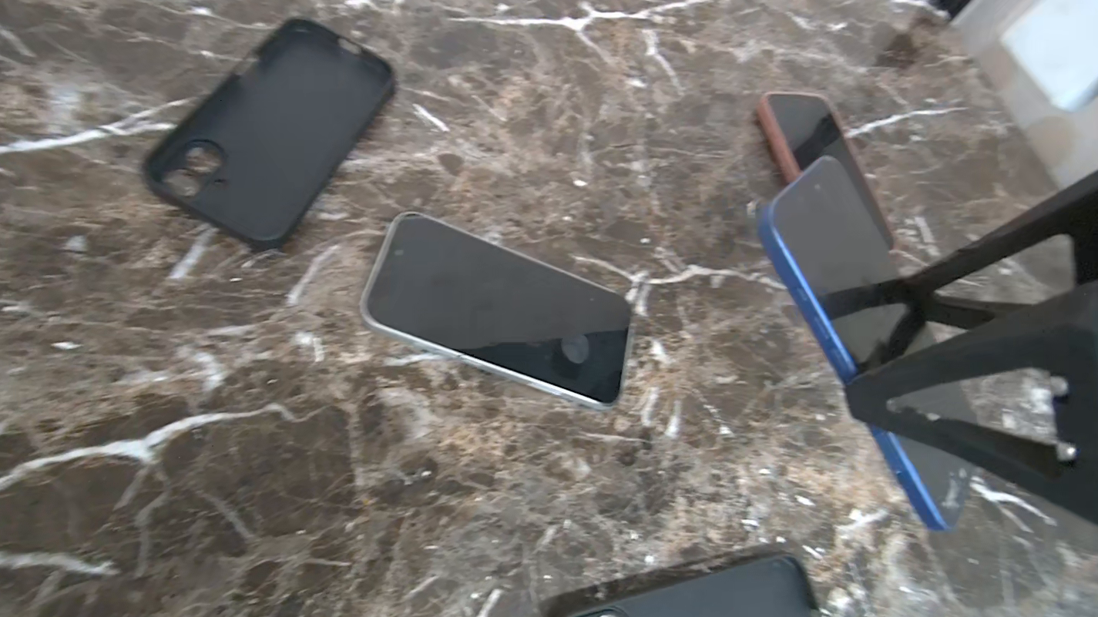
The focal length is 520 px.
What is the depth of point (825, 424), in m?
0.33
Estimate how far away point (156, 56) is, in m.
0.29
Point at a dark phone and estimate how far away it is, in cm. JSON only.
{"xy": [461, 296], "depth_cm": 28.0}
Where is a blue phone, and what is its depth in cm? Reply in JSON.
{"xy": [820, 236], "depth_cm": 20.6}
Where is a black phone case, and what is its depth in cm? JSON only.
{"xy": [286, 117], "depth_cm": 29.7}
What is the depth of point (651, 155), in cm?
37.4
